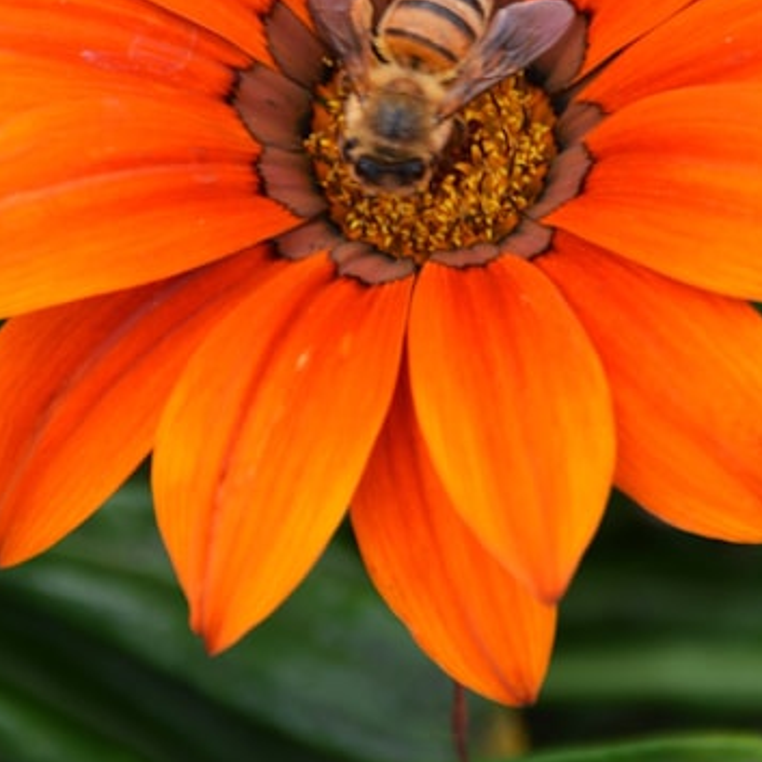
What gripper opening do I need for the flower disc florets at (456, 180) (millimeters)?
I'd estimate 15 mm.
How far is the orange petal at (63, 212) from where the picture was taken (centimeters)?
It's about 17.8 cm away.
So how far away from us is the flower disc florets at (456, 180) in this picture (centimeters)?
Maybe 20.3 cm.
